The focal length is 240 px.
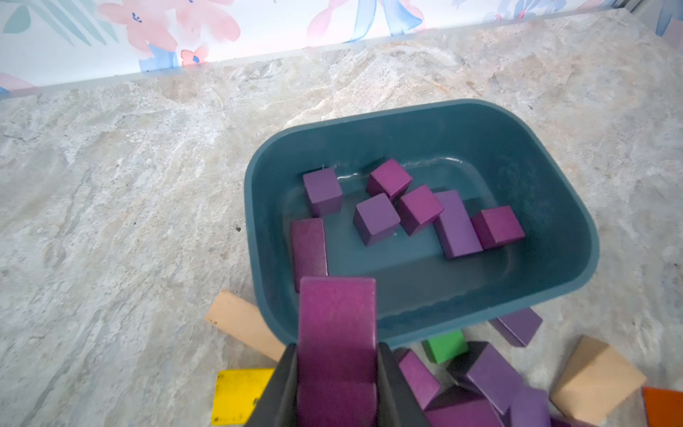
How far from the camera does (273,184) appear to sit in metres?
0.213

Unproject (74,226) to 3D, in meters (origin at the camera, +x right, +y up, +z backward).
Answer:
(-0.244, -0.009, -0.222)

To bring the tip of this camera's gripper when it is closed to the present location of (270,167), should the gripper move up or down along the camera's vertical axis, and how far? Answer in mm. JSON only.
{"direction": "up", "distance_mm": 89}

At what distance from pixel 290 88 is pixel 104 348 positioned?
30.0 cm

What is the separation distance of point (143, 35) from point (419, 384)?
0.453 meters

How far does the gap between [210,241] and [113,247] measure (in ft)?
0.282

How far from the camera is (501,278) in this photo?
216 mm

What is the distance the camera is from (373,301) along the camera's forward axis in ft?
0.274

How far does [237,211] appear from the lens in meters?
0.235

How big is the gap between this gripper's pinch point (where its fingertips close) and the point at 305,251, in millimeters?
112

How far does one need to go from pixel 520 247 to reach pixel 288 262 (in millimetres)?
212

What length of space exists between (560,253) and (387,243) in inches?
5.18

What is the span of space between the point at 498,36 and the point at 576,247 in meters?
0.347

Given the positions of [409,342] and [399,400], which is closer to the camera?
[399,400]

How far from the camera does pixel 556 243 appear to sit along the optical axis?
188mm

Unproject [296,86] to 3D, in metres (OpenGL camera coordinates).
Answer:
(-0.052, 0.156, -0.306)

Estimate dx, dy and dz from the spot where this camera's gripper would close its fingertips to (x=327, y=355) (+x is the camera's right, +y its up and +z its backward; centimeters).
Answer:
(-0.3, 0.7, 1.6)

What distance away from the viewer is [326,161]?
0.228 m

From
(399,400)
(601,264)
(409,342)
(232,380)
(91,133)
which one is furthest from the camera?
(91,133)

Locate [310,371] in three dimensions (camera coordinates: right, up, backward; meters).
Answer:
(-0.009, -0.048, -0.079)

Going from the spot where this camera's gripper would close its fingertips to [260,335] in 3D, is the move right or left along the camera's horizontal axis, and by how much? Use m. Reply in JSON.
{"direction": "left", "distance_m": 0.058}

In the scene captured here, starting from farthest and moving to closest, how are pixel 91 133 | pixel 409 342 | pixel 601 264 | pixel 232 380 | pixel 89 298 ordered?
pixel 91 133 > pixel 601 264 > pixel 89 298 > pixel 232 380 > pixel 409 342

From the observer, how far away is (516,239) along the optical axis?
20.4cm

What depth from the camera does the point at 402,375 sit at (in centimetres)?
7.4

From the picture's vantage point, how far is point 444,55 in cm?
34.3

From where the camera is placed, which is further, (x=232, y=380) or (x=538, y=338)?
(x=538, y=338)
